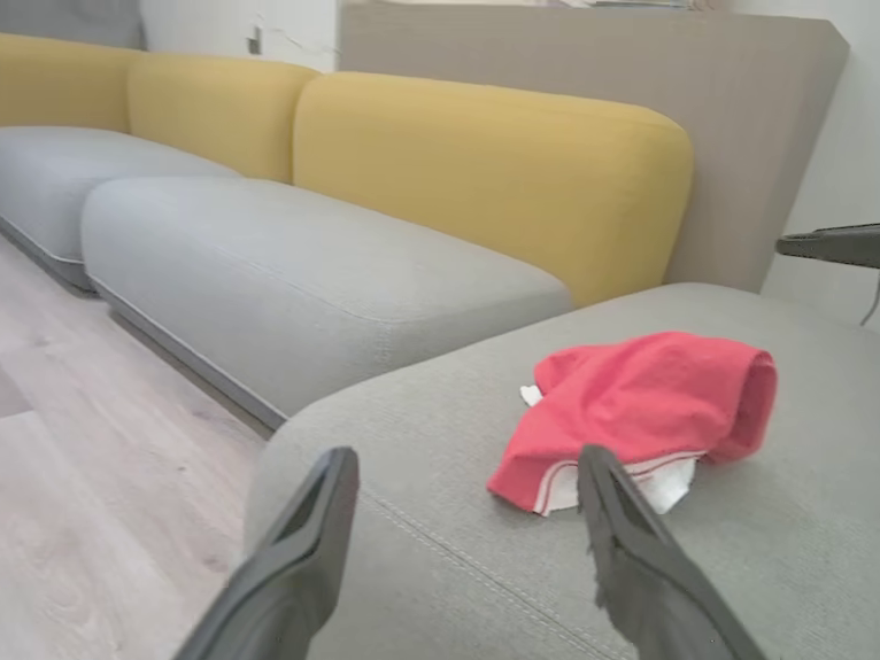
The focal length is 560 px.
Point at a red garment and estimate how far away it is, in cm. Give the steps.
Pixel: (662, 397)
Edges: (508, 444), (775, 372)
Size in the image = sqrt((775 - 508)**2 + (444 - 372)**2) = 277 px
Real size ~ 20.2 cm
Distance from the camera = focal length * real size / size in the image = 560 * 20.2 / 277 = 40.8 cm
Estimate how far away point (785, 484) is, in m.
0.49
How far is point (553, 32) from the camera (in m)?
1.38
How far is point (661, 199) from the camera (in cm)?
117.1
